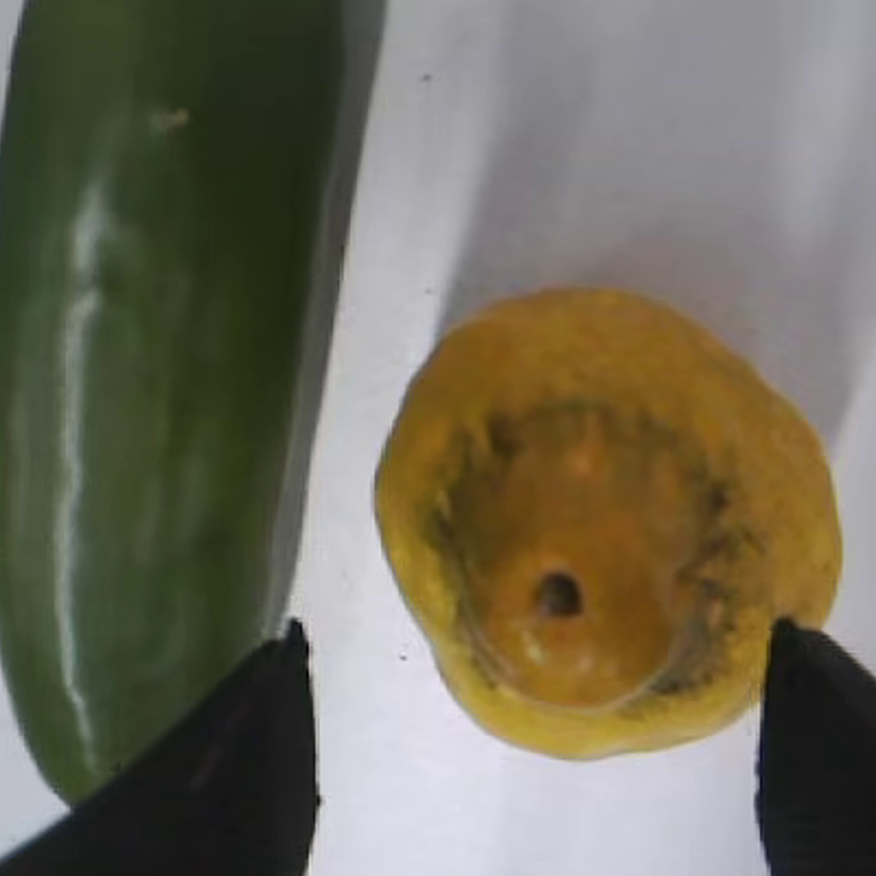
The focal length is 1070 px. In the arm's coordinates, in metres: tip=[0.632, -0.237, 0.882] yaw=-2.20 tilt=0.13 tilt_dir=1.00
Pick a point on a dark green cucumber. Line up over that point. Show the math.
Dark green cucumber: pixel (169, 130)
Spot straight below the gripper: (535, 711)
Offset right in the image ≈ -0.052 m
Offset up in the image ≈ 0.056 m
Image right, in the arm's axes = (cos(yaw), sin(yaw)) = (cos(-2.20), sin(-2.20)) = (-0.589, -0.808)
Image up, in the arm's axes = (-sin(yaw), cos(yaw)) = (0.808, -0.589)
Move = offset right × image right + offset up × image up = -0.052 × (-0.589, -0.808) + 0.056 × (0.808, -0.589) = (0.076, 0.009) m
Target = tip + move = (0.632, -0.237) + (0.076, 0.009) = (0.708, -0.228) m
Distance to move = √(0.076² + 0.009²) = 0.077 m
Lined up already (within 0.02 m)? 0.077 ≥ 0.02, so no
